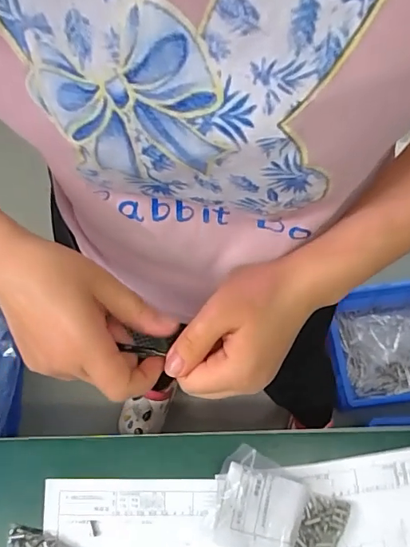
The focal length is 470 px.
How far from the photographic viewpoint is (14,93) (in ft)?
0.758

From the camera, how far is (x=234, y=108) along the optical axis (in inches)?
8.67

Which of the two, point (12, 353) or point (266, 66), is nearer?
point (266, 66)

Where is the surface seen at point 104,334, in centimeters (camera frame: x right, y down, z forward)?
(-5.9, 3.9, 27.2)

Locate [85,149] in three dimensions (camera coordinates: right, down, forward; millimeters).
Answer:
(-58, -53, 247)

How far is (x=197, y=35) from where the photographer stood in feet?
0.685

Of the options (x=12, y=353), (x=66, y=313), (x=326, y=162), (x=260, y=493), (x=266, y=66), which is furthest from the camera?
(x=12, y=353)

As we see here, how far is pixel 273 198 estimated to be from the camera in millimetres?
272

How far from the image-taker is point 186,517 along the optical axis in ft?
1.400

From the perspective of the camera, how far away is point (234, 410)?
47.73 inches

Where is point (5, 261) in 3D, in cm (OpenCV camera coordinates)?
(-12.0, -0.2, 29.0)

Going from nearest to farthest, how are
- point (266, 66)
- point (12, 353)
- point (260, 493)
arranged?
point (266, 66), point (260, 493), point (12, 353)

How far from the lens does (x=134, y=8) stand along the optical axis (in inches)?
8.10

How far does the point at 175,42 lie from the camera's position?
211 millimetres

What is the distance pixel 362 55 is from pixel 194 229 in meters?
0.163

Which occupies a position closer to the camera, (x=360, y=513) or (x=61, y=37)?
(x=61, y=37)

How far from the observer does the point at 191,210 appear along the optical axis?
1.082ft

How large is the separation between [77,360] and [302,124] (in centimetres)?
16.6

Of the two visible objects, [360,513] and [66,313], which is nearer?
[66,313]

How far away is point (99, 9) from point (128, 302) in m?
0.142

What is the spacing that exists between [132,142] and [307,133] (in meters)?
0.079

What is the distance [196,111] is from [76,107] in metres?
0.053

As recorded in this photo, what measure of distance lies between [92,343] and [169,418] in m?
0.964
